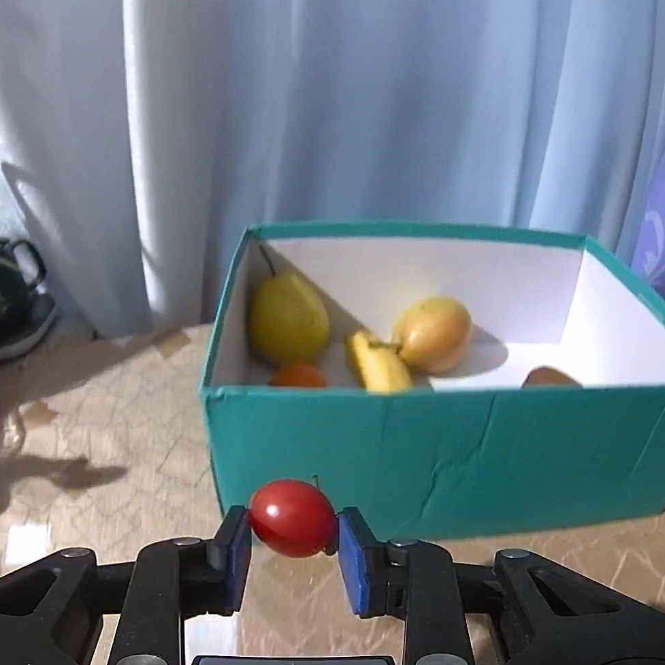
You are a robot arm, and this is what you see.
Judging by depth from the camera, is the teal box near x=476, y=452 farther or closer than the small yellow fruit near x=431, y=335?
closer

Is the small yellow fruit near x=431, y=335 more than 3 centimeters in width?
Yes.

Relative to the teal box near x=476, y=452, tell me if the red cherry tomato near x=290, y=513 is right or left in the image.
left

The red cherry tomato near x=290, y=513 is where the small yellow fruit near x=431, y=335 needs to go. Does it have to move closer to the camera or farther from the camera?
closer

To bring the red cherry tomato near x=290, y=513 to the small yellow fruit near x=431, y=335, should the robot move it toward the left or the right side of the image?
right

